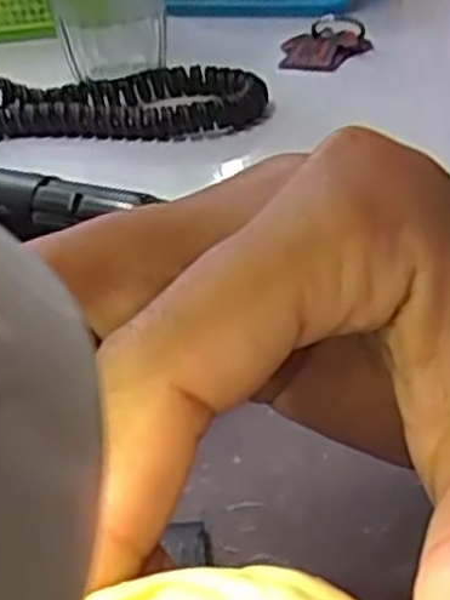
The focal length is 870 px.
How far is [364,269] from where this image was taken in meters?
0.124

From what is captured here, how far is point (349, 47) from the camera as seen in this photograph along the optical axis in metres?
0.518

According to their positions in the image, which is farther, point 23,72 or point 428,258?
point 23,72

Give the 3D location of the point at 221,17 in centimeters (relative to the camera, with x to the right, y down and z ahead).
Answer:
(0.0, -18.0, 60.3)

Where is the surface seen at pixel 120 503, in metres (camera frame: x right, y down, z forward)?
(-0.013, 0.026, 0.111)

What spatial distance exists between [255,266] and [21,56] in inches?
19.98

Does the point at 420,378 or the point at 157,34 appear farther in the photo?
the point at 157,34

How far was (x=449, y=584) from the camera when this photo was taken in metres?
0.091

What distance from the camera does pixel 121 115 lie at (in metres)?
0.432

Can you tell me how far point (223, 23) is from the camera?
598 millimetres

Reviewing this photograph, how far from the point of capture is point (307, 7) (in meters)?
0.591

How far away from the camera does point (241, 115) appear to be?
0.436 metres

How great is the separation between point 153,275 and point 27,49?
19.25 inches

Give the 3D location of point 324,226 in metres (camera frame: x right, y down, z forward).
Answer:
(0.014, -0.010, 0.124)

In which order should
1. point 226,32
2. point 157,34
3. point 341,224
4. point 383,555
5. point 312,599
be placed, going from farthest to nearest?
point 226,32, point 157,34, point 383,555, point 341,224, point 312,599

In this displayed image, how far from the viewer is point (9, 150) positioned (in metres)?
0.444

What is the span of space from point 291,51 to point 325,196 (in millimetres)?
414

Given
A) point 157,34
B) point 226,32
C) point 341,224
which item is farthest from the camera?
point 226,32

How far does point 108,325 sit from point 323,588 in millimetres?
53

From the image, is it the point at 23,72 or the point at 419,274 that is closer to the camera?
the point at 419,274

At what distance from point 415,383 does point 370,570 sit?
75 millimetres

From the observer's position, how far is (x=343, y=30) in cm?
52.8
